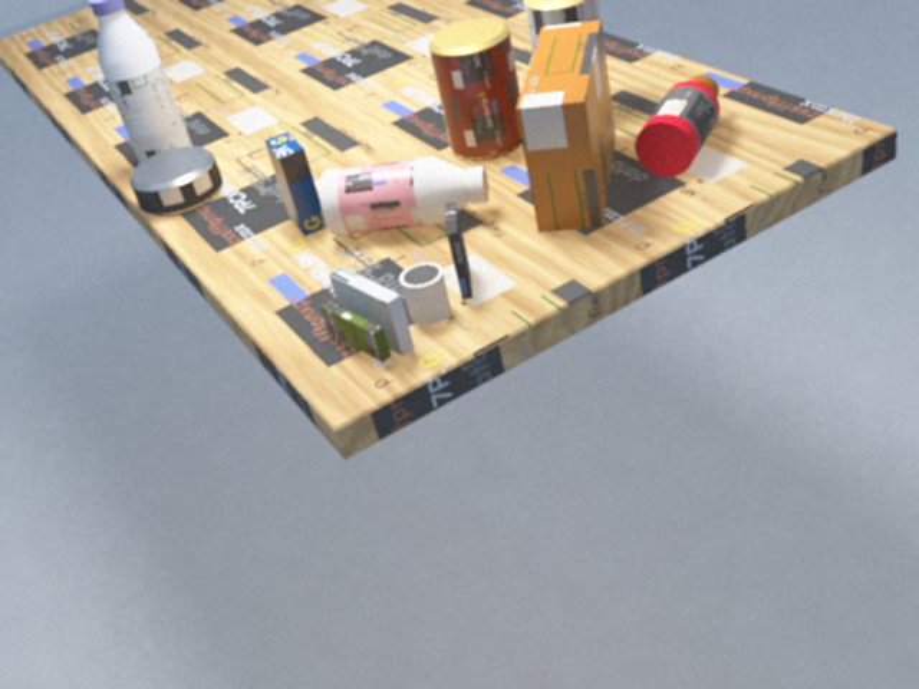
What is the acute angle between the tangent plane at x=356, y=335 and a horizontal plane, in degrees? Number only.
89
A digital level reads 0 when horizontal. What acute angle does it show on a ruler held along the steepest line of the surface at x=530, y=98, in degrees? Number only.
0
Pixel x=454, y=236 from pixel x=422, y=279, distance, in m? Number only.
0.046
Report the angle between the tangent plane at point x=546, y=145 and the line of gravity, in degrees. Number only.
0
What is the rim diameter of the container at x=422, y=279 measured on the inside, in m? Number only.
0.028
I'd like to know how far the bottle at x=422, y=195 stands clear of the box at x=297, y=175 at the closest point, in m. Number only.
0.012
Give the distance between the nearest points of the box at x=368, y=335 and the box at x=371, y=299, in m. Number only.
0.004
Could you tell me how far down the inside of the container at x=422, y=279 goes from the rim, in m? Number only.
0.033
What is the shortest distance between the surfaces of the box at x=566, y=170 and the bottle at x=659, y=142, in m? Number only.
0.024
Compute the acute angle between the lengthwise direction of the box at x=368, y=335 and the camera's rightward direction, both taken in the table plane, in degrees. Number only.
48
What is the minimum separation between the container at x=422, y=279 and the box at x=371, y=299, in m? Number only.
0.021
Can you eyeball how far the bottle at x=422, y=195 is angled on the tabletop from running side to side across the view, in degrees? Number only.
7
